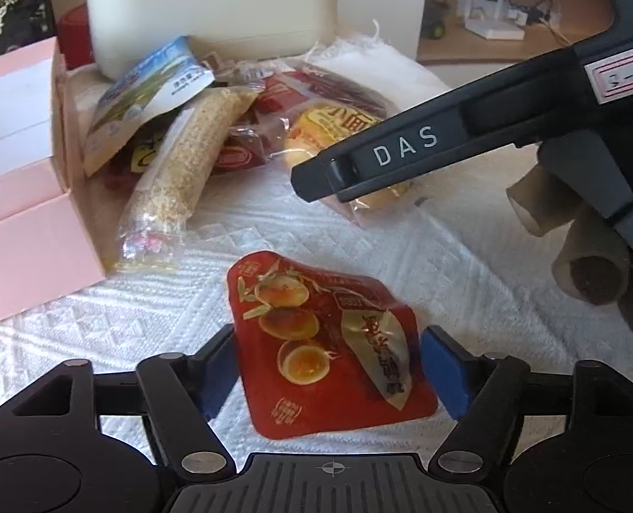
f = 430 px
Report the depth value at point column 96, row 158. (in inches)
8.8

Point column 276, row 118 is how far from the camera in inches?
9.0

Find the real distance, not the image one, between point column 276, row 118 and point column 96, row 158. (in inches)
4.2

